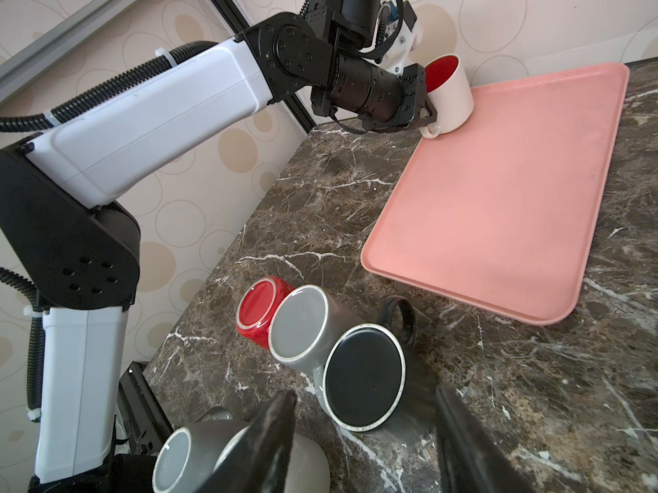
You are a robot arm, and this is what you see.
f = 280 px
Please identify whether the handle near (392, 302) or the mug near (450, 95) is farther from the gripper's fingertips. the mug
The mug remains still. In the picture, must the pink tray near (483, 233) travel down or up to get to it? up
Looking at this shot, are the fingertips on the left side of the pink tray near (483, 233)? yes
